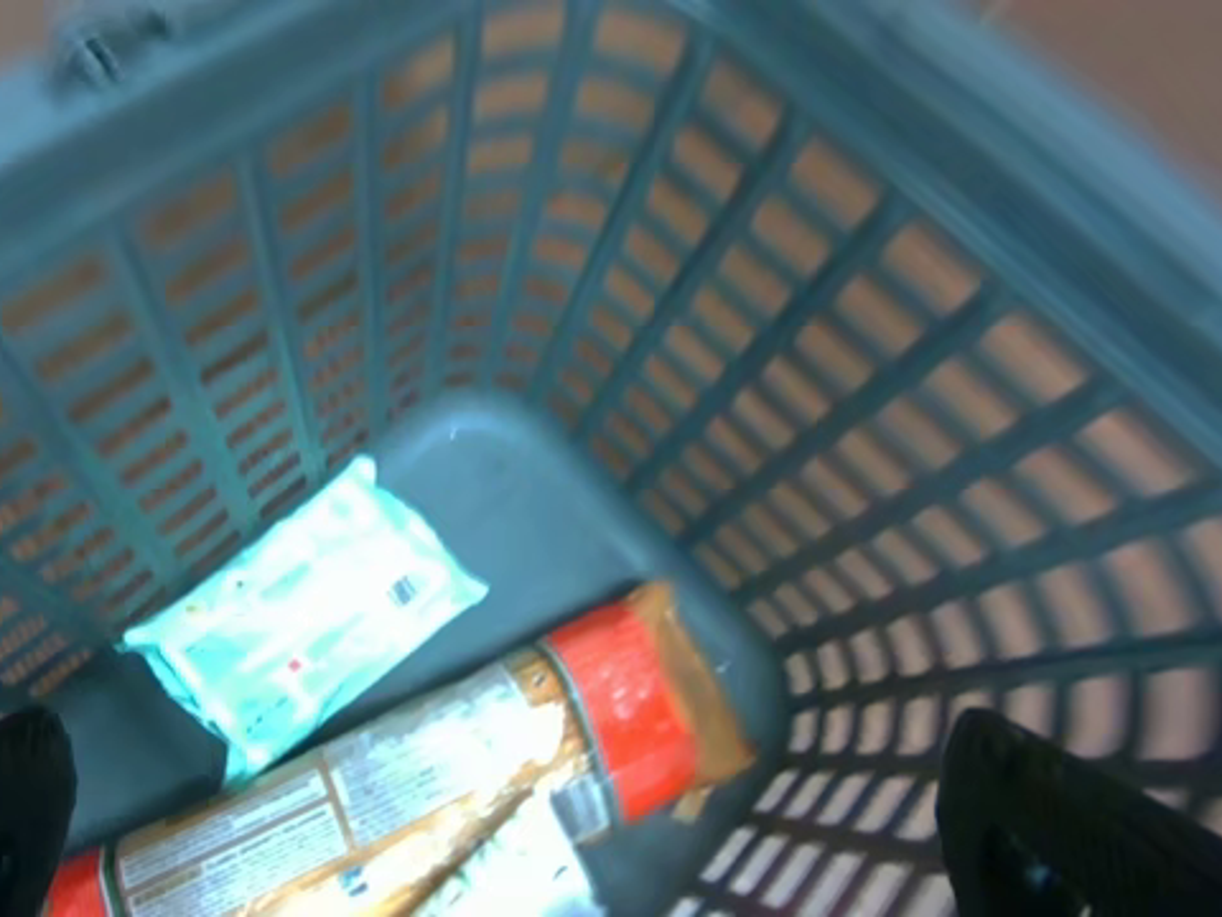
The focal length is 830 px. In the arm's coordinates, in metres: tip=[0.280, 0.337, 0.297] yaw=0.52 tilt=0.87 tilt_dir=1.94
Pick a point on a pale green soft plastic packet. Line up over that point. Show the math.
Pale green soft plastic packet: pixel (329, 599)
Spot straight below the gripper: (383, 789)
Offset right in the image ≈ -0.025 m
Offset up in the image ≈ 0.074 m
Image right, in the arm's axes = (cos(yaw), sin(yaw)) = (cos(0.52), sin(0.52)) = (0.868, 0.497)
Image up, in the arm's axes = (-sin(yaw), cos(yaw)) = (-0.497, 0.868)
Move = offset right × image right + offset up × image up = -0.025 × (0.868, 0.497) + 0.074 × (-0.497, 0.868) = (-0.058, 0.052) m
Goal = tip + move = (0.280, 0.337) + (-0.058, 0.052) = (0.222, 0.389) m
Distance to move = √((-0.058)² + 0.052²) = 0.078 m
Lined up to begin with (within 0.02 m)? 0.078 ≥ 0.02, so no
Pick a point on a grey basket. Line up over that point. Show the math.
Grey basket: pixel (754, 227)
Spot straight below the gripper: (383, 789)
Offset right in the image ≈ 0.096 m
Offset up in the image ≈ 0.157 m
Image right, in the arm's axes = (cos(yaw), sin(yaw)) = (cos(0.52), sin(0.52)) = (0.868, 0.497)
Image up, in the arm's axes = (-sin(yaw), cos(yaw)) = (-0.497, 0.868)
Move = offset right × image right + offset up × image up = 0.096 × (0.868, 0.497) + 0.157 × (-0.497, 0.868) = (0.005, 0.184) m
Goal = tip + move = (0.280, 0.337) + (0.005, 0.184) = (0.285, 0.521) m
Distance to move = √(0.005² + 0.184²) = 0.184 m
Lined up to begin with (within 0.02 m)? 0.184 ≥ 0.02, so no
